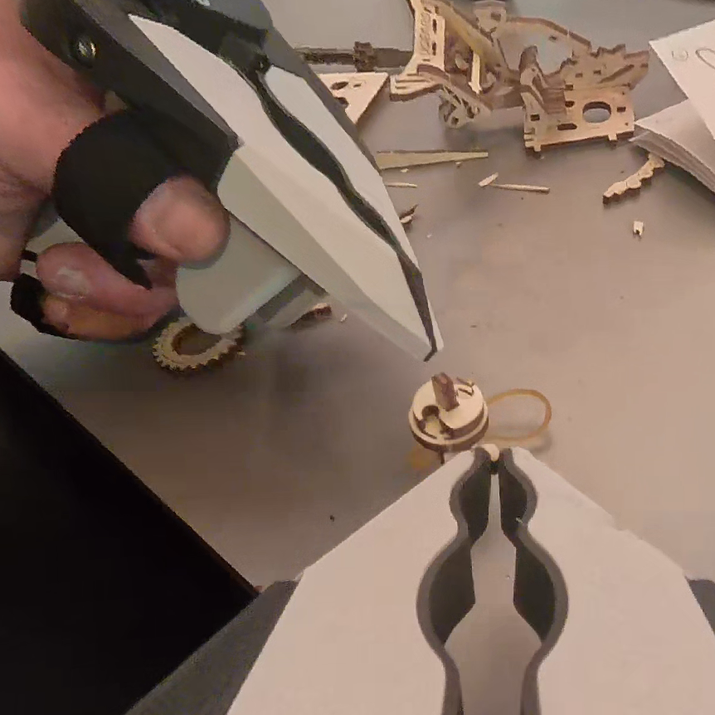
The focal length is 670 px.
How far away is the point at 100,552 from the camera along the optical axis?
22.7 centimetres

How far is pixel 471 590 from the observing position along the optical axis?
10.3 cm

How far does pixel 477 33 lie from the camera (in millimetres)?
308

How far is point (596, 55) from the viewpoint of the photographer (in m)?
0.312

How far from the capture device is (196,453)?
23.2cm

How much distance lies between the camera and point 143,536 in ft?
0.745

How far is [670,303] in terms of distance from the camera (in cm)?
22.4

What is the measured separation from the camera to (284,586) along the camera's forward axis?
3.63 inches
